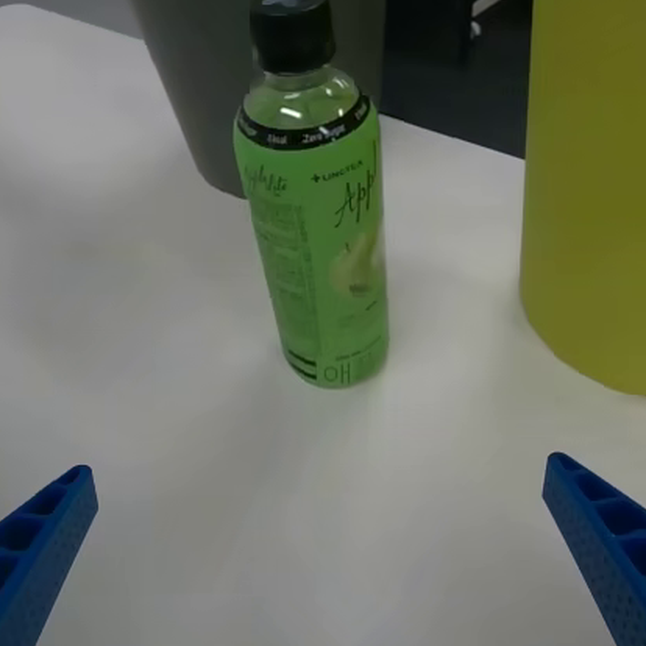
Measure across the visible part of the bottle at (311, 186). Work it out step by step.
Actual span ≈ 6.0 cm
Edges: (243, 190), (382, 183)
Apparent span = sqrt((382 - 243)^2 + (190 - 183)^2) = 139 px
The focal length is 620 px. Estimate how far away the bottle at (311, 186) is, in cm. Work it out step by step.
Depth = focal length * actual span / apparent span = 620 * 6.0 / 139 = 26.8 cm
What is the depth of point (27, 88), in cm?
66.1
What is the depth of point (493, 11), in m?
2.319
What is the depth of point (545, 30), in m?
0.248
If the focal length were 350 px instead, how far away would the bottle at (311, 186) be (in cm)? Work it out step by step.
Depth = focal length * actual span / apparent span = 350 * 6.0 / 139 = 15.1 cm
